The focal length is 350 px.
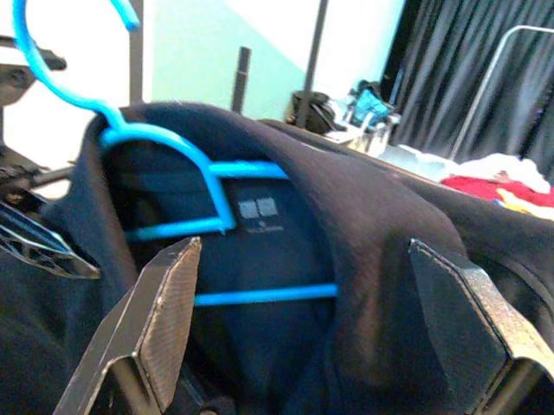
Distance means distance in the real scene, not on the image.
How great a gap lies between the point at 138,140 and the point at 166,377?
128mm

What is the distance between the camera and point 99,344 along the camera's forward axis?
70 millimetres

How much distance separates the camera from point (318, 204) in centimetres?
12.9

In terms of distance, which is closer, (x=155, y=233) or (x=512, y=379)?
(x=512, y=379)

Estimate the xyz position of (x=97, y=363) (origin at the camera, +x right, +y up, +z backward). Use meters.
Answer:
(-0.033, -0.031, -0.065)

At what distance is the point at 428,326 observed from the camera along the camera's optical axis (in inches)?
3.81

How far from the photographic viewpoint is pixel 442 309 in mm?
89

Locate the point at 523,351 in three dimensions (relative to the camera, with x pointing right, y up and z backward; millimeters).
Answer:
(46, -28, -64)

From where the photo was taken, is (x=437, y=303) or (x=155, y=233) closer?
(x=437, y=303)

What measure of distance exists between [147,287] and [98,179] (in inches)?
3.57

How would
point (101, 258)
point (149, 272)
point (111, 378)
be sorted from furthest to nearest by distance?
1. point (101, 258)
2. point (149, 272)
3. point (111, 378)

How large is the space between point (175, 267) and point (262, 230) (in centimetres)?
10.6

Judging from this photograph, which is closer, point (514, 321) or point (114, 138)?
point (514, 321)

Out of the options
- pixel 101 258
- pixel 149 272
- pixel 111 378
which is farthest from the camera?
pixel 101 258

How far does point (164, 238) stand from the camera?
7.29 inches

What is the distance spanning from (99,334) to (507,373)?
8.2 cm

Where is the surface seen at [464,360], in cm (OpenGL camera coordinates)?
(4.3, -3.6, -7.8)

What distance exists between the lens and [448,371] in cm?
8.4

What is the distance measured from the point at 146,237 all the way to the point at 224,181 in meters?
0.05

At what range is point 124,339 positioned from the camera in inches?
2.71

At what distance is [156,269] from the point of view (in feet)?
0.29

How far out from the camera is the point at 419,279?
104mm
